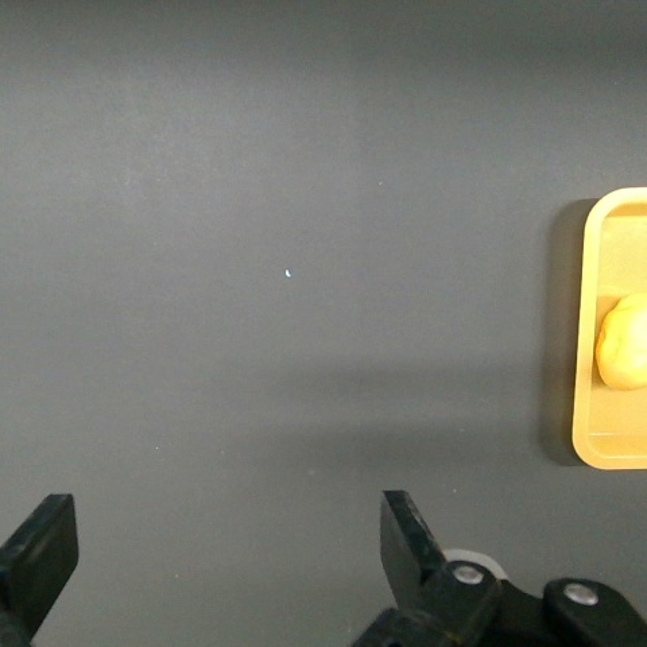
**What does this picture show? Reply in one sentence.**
A robot gripper's dark fingers reach over a plain grey surface, with a yellow tray holding a rounded yellow object at the right edge.

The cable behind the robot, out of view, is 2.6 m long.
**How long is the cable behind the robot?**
2.6 m

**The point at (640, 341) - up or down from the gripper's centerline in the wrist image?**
Up in the wrist-cam view.

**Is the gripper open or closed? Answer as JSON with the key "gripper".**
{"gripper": "open"}

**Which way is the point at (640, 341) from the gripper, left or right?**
Right.

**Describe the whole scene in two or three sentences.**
The view looks down on a mostly empty grey surface with a few tiny pale specks on it. At the right, partly cut off by the frame, is a yellow tray with rounded corners and a lumpy yellow object inside. Black gripper parts with silver screws show along the bottom edge.

